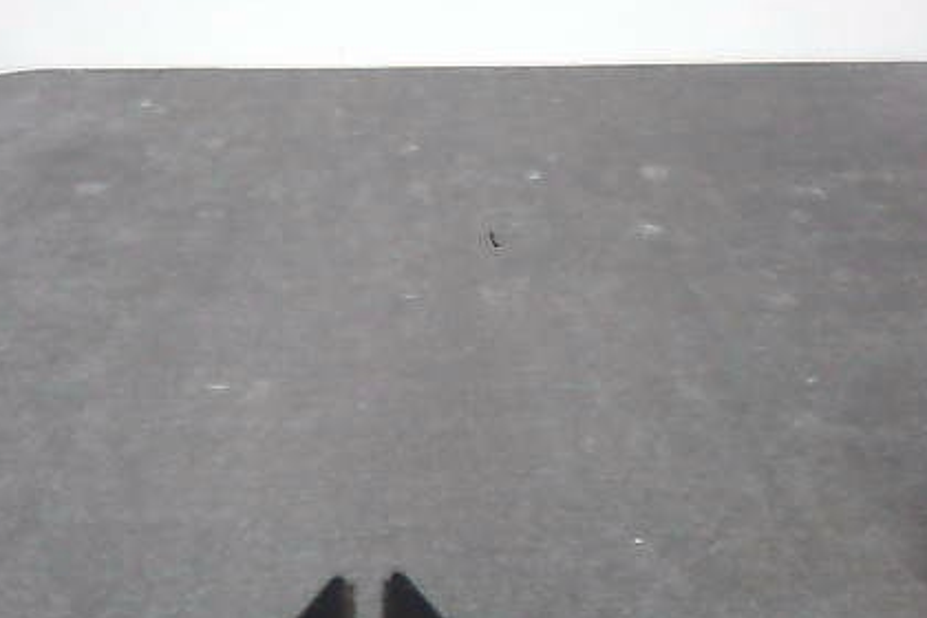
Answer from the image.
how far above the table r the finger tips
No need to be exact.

approximately 12 centimeters

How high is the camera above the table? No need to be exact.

approximately 21 centimeters

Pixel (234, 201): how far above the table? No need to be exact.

approximately 0 centimeters

